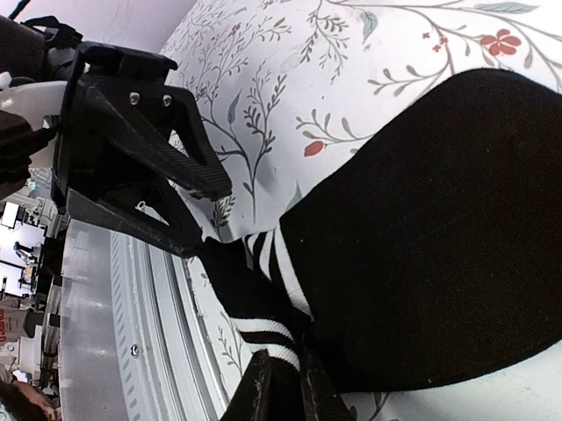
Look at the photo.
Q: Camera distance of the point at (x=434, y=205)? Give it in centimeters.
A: 7.7
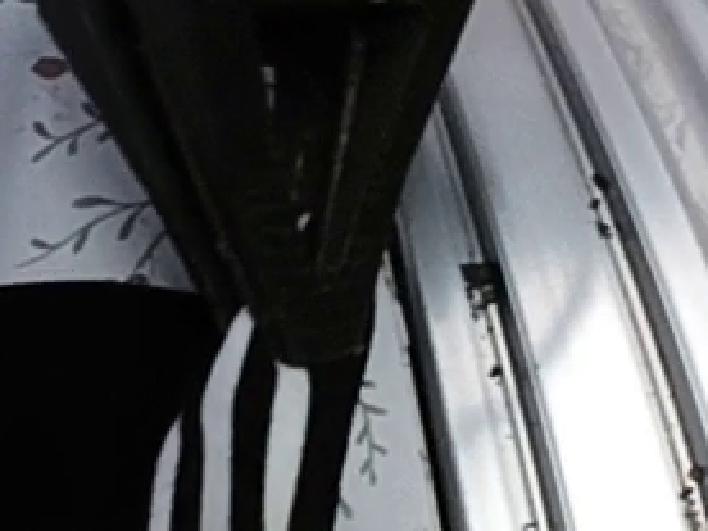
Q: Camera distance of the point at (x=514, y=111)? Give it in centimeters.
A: 19.2
